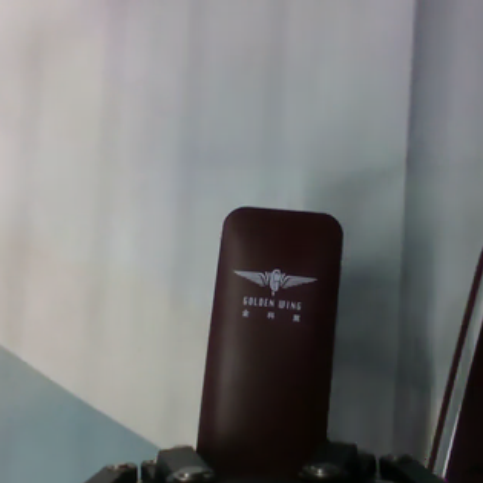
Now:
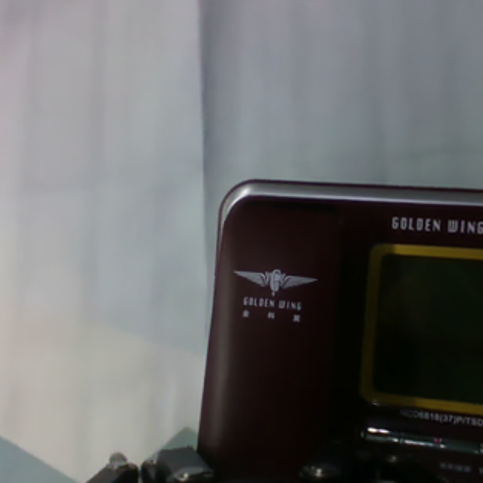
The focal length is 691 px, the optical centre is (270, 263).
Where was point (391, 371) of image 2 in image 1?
out of view
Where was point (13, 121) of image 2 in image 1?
[170, 73]
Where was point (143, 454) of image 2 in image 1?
hidden
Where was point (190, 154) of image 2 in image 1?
[389, 146]
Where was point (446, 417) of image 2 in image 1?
out of view
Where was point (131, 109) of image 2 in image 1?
[319, 80]
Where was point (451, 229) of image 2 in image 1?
out of view
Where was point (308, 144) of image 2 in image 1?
out of view
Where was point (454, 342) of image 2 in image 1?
out of view
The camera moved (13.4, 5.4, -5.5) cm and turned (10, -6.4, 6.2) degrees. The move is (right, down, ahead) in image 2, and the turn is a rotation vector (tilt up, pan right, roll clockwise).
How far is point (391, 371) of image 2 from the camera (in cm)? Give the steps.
Match in image 1: out of view, so can't triangulate
Depth by eye: about 28.7 cm
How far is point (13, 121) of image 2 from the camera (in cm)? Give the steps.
Match in image 1: (170, 73)
Lens distortion: small
Without the rotation = (170, 73) rotated by (-10, 6.4, -6.2) degrees = (237, 206)
Shift in x = 237 - 13 = 224 px
Pixels from centre = 237 - 270 = -33 px
Depth = (focal length * move right - pixels from centre * move ahead) / shift = (691 * 13.4 - (-33) * (-5.5)) / 224 = (9259.4 - 181.5) / 224 = 9077.9 / 224 = 40.5 cm
